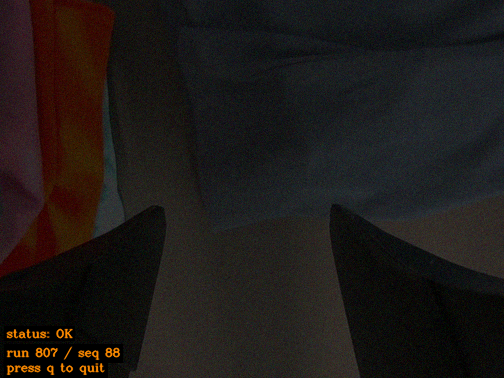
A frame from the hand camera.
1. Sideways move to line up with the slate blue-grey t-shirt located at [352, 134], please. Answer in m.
0.055 m right to line up with the slate blue-grey t-shirt located at [352, 134].
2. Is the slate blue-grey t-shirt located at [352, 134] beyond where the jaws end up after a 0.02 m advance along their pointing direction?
Yep
